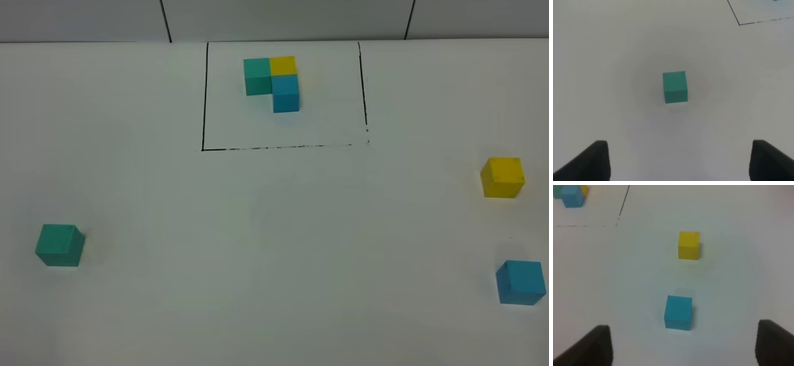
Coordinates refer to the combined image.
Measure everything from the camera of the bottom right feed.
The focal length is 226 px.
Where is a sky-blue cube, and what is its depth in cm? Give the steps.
Position in the image: (678, 313)
Endpoints: (676, 329), (679, 296)
Size in pixels = √((679 - 676)² + (329 - 296)²) = 33 px
True size ≈ 5.2 cm
Depth = focal length · true size / size in pixels = 226 · 5.2 / 33 = 35.6 cm
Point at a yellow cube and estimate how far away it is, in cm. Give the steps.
Position in the image: (688, 246)
Endpoints: (688, 259), (689, 231)
Size in pixels = √((689 - 688)² + (259 - 231)²) = 28 px
True size ≈ 5.4 cm
Depth = focal length · true size / size in pixels = 226 · 5.4 / 28 = 43.6 cm
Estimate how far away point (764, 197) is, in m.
0.578
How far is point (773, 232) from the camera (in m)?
0.498
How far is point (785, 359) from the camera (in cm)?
9.1
